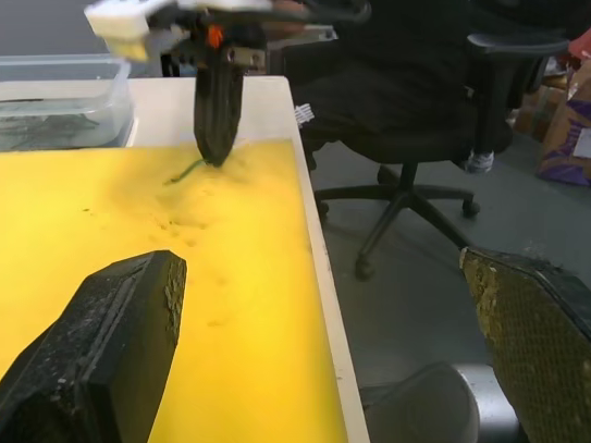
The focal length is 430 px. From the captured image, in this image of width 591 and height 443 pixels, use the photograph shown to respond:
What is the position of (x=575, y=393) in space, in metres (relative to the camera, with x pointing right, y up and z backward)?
(0.042, -0.026, -0.064)

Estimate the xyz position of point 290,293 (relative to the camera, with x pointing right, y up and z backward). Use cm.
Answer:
(-0.3, -4.0, -23.7)

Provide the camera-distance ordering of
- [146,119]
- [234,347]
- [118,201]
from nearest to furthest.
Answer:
[234,347] < [118,201] < [146,119]

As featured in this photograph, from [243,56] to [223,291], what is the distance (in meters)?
0.15

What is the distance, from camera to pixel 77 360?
0.183 ft

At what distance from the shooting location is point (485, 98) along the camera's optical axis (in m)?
0.99

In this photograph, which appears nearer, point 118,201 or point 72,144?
point 118,201

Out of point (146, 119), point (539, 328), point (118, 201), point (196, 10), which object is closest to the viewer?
point (539, 328)

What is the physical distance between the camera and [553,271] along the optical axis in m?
0.08

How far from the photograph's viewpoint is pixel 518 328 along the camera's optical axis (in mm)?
79

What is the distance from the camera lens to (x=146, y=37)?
0.749ft

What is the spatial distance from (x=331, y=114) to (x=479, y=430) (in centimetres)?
84.5

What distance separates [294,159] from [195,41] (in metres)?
0.13

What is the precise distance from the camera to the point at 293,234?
28.0 centimetres

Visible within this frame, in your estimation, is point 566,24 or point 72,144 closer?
point 72,144

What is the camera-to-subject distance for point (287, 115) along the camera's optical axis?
468 mm

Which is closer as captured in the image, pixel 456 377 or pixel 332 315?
pixel 332 315

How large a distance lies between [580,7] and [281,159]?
1.02 meters

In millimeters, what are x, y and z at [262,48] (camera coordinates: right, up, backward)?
(-21, 112, -280)

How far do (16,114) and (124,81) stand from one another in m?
0.11

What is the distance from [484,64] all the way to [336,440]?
990mm

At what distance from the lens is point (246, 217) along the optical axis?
0.29 m

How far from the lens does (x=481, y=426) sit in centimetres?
30.0
